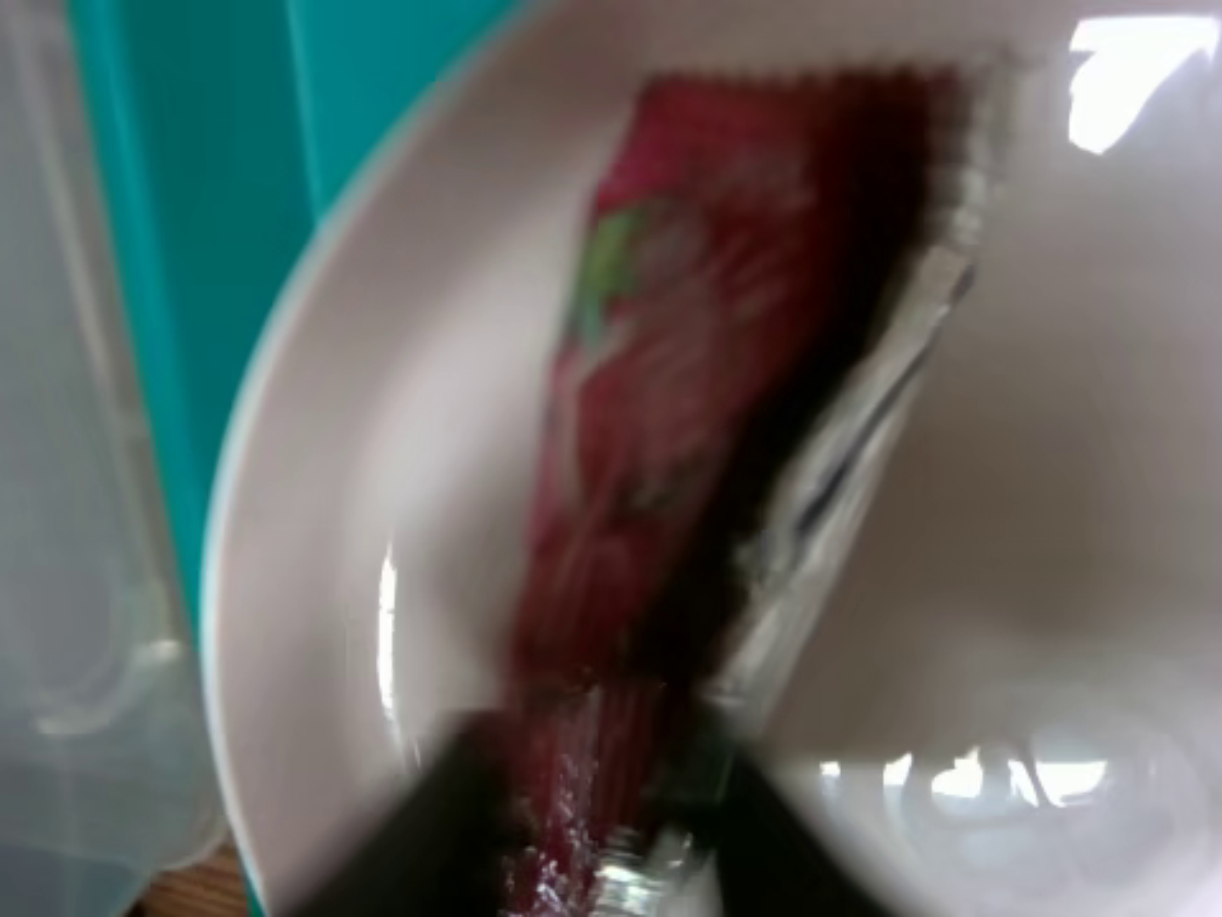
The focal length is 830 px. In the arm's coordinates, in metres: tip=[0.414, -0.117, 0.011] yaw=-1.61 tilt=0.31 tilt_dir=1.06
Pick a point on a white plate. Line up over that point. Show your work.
White plate: pixel (1121, 615)
Going straight down, the gripper lands at: (593, 754)
Error right in the picture ≈ 0.053 m
Error up in the picture ≈ 0.022 m
Picture right, in the arm's axes = (cos(yaw), sin(yaw)) = (cos(-1.61), sin(-1.61)) = (-0.039, -0.999)
Picture up, in the arm's axes = (-sin(yaw), cos(yaw)) = (0.999, -0.039)
Move = error right * picture right + error up * picture up = 0.053 * (-0.039, -0.999) + 0.022 * (0.999, -0.039) = (0.020, -0.054) m
Goal = tip + move = (0.414, -0.117) + (0.020, -0.054) = (0.434, -0.171) m
Distance to move = sqrt(0.020^2 + (-0.054)^2) = 0.058 m
Lined up to begin with (within 0.02 m)? 0.058 >= 0.02, so no
